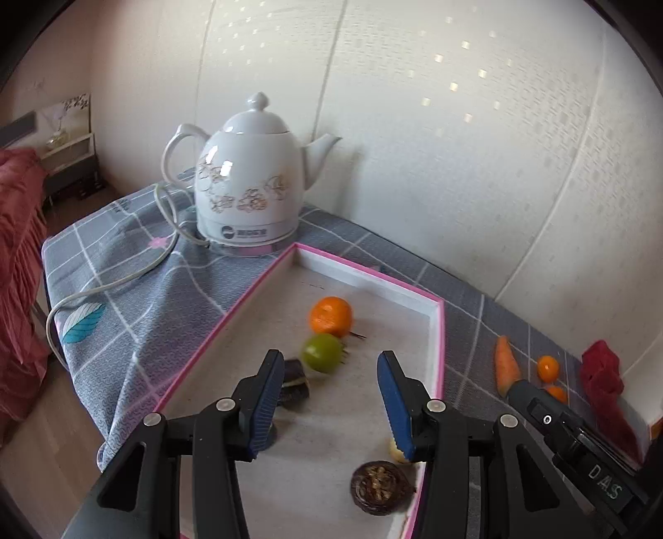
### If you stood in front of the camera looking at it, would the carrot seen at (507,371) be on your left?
yes

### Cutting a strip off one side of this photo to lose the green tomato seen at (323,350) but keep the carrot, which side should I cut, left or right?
left

